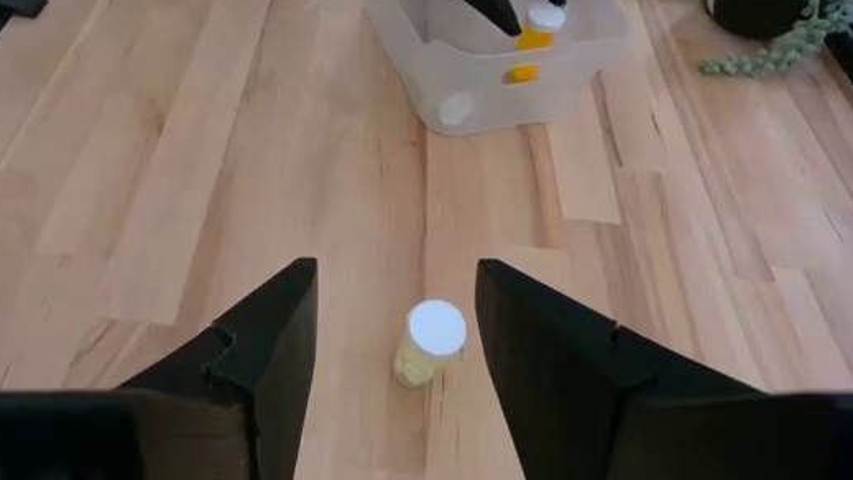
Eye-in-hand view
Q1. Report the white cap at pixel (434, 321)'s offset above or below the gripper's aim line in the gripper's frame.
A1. In the tool frame, the vertical correction needed to align with the white cap at pixel (434, 321) is 8.5 cm down.

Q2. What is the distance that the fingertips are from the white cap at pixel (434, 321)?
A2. The separation between the fingertips and the white cap at pixel (434, 321) measures 14.0 cm.

